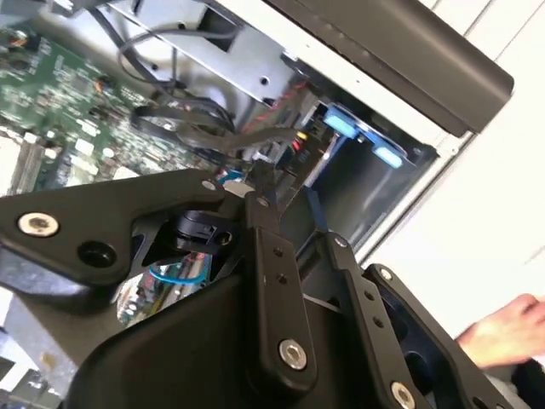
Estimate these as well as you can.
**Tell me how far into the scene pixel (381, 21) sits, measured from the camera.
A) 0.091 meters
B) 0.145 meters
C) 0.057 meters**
B

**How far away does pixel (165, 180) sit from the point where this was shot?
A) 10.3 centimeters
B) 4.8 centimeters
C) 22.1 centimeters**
A

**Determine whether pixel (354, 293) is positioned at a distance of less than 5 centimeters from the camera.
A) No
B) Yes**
A

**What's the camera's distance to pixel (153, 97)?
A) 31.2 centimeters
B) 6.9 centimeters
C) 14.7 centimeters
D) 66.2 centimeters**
A

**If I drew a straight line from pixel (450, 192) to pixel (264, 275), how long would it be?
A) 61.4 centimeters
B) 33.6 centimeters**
B

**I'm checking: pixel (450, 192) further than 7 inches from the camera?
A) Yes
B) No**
A

